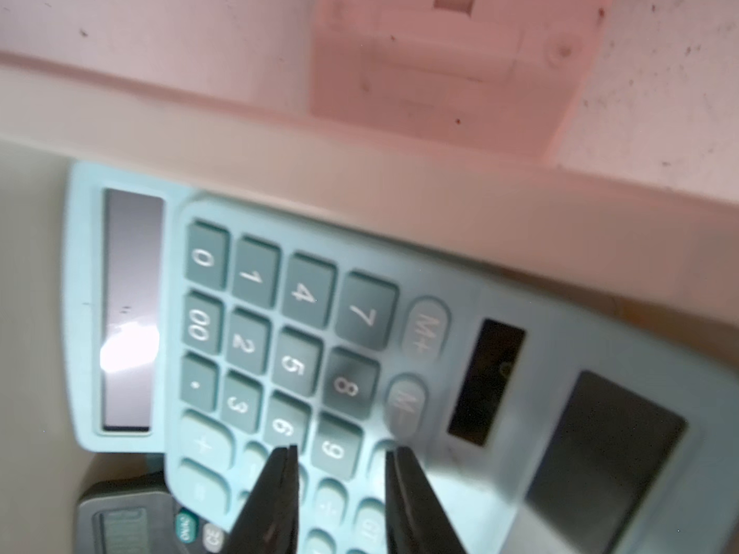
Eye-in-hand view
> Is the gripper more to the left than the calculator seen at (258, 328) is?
No.
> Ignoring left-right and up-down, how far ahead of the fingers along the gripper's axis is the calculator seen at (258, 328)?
24 mm.
